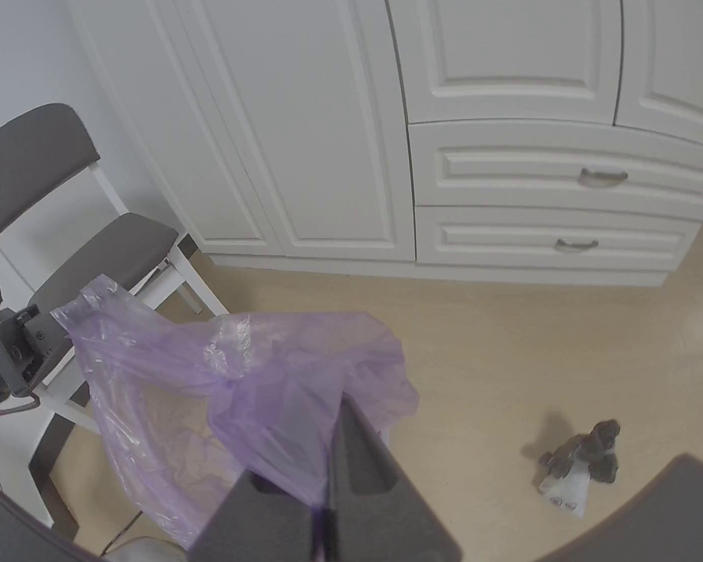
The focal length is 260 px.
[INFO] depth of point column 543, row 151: 39.6 centimetres.
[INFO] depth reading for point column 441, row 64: 33.9 centimetres.
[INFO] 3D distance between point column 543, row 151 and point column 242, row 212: 75.1 centimetres.
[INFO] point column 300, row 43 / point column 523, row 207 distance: 54.5 centimetres.
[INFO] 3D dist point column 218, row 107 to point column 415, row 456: 84.8 centimetres.
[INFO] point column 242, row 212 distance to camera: 70.9 centimetres.
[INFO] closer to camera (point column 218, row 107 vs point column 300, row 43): Point column 300, row 43.
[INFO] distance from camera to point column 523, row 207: 49.8 centimetres.
